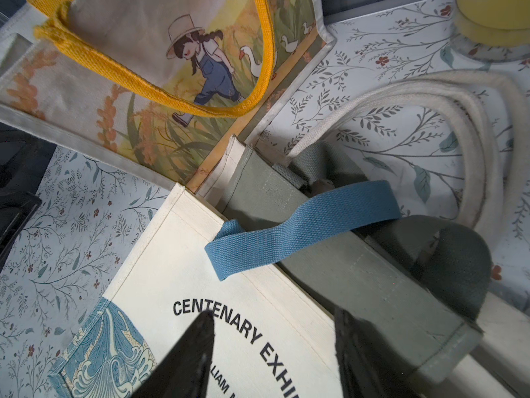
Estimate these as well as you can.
Before grasping the canvas bag at (173,268), should you move the gripper right?
(1) Yes (2) No
Answer: 2
How much further along its pointing direction must the tool tip go to reach the level of the canvas bag at (173,268)?
(1) 126 millimeters (2) 267 millimeters
Answer: 1
